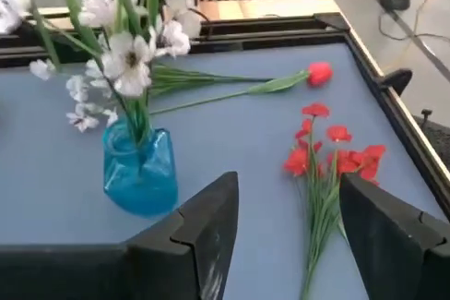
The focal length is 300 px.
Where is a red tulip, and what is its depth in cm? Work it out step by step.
Pixel: (318, 74)
Opposite edges: (320, 62), (320, 86)
Size in the image = 86 − 62 = 24 px
Real size ≈ 4.1 cm
Distance from the camera = focal length × real size / size in the image = 300 × 4.1 / 24 = 51.2 cm
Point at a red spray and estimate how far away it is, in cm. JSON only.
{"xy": [332, 157], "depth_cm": 40.7}
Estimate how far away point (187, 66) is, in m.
0.521
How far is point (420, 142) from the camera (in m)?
0.440
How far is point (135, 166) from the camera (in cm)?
28.4
